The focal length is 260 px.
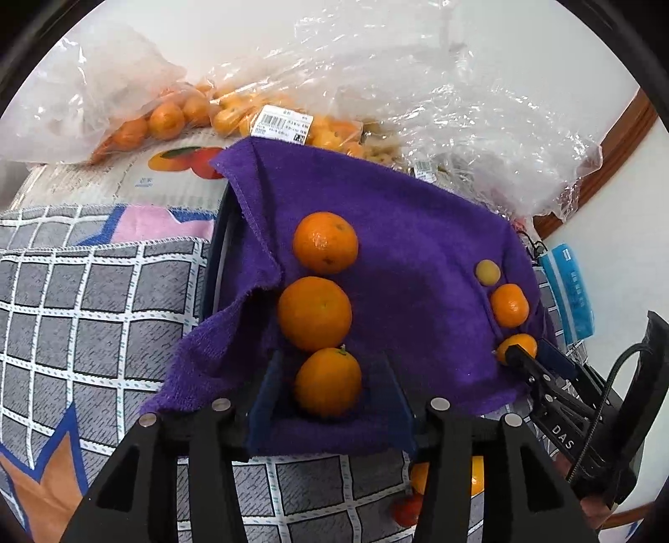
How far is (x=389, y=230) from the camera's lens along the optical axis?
0.714 feet

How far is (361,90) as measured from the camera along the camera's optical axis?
0.676ft

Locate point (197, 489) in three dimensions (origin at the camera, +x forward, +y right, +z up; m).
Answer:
(0.040, -0.031, -0.046)

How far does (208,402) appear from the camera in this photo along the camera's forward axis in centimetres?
8.4

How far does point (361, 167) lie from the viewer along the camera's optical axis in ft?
0.661

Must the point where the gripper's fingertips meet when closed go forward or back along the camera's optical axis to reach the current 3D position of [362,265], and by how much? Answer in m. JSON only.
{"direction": "forward", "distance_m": 0.058}

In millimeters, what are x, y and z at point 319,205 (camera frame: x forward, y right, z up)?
(199, -8, 68)

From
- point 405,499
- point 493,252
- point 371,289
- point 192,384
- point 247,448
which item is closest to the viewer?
point 247,448

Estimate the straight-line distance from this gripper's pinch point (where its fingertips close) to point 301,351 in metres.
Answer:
0.019

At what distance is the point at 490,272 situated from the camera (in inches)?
8.71

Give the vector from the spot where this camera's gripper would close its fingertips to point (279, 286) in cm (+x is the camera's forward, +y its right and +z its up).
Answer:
(2.2, -3.0, 3.7)

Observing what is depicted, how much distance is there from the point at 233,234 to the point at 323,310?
0.070 metres

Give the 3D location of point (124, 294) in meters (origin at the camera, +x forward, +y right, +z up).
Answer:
(0.119, -0.124, -0.003)

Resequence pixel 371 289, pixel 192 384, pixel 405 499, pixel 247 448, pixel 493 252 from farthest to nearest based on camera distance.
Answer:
pixel 493 252 > pixel 371 289 > pixel 405 499 > pixel 192 384 > pixel 247 448

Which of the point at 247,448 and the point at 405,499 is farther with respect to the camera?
the point at 405,499

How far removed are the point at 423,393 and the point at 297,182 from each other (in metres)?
0.174

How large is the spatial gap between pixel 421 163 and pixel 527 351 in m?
0.215

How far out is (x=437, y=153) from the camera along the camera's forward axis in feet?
0.751

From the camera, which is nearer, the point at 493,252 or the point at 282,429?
the point at 282,429

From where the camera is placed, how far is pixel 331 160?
0.192m

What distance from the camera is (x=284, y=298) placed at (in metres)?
0.129

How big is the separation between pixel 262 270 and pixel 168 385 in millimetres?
86

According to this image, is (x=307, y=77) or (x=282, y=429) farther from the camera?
(x=307, y=77)

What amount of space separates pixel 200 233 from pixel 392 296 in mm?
143

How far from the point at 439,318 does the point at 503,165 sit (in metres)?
0.197

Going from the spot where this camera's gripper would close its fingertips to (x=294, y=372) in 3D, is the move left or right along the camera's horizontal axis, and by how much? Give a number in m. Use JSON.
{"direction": "left", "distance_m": 0.019}

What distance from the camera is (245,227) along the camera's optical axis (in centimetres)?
15.0
